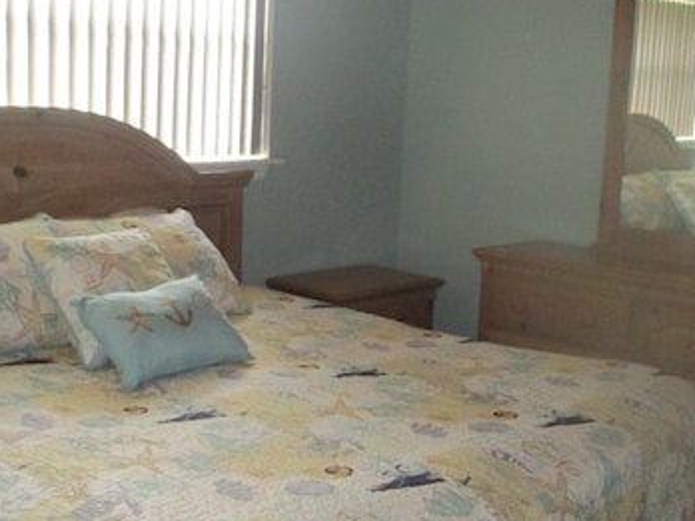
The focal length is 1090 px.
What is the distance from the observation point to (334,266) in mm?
4659

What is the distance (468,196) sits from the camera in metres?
4.73

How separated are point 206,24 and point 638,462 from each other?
7.75 ft

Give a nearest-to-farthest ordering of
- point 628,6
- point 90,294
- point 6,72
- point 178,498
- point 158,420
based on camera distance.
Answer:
point 178,498
point 158,420
point 90,294
point 6,72
point 628,6

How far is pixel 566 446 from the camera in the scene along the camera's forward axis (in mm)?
2354

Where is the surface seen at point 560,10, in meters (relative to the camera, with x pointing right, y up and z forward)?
(0.85, 1.00, 4.35)

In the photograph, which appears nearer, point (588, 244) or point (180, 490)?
point (180, 490)

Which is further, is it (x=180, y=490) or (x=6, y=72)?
(x=6, y=72)

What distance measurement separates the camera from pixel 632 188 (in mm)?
4130

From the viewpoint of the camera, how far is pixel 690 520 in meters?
2.67

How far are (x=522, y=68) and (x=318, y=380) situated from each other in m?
2.19

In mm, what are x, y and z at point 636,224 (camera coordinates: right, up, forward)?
(1097, 136, 4116)

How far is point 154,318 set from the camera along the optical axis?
9.03 ft

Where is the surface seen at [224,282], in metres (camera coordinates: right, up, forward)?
(-0.38, -0.07, 3.41)

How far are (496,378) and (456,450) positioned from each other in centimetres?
59

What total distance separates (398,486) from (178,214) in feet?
5.59

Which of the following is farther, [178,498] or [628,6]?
[628,6]

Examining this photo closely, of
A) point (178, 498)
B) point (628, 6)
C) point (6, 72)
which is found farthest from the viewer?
point (628, 6)

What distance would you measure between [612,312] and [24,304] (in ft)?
6.66

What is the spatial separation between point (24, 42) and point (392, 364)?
5.17ft

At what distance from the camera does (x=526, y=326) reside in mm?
4094

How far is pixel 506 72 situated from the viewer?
4.54m

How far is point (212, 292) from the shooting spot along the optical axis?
3.35m
